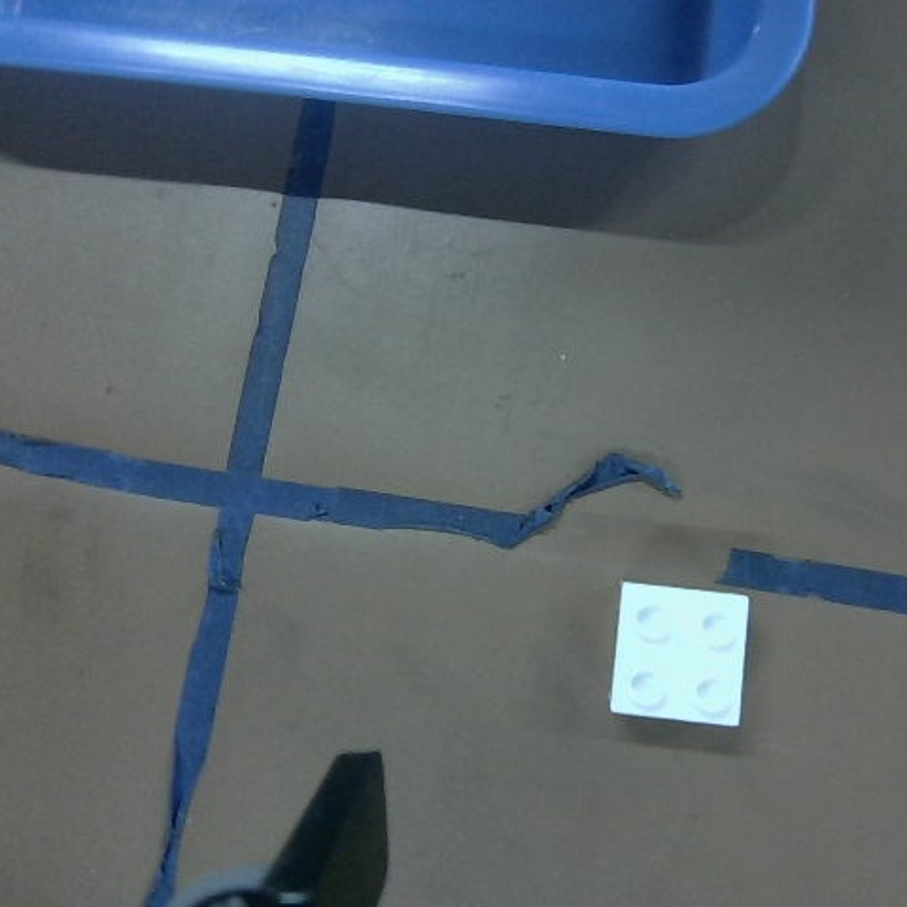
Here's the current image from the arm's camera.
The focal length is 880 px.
**How far must you still advance to be level with the blue tray at pixel (647, 67), in cm? Tell me briefly.**
Estimated 11.5 cm.

**How much up-down offset separates the blue tray at pixel (647, 67) from the TCP's approach line in the tool frame, in cm? Tell me briefly.**
About 15.9 cm up.

**Compute the lateral displacement of the blue tray at pixel (647, 67) from the center of the fingertips. Use cm. Tell me briefly.**
Looks like 0.7 cm right.

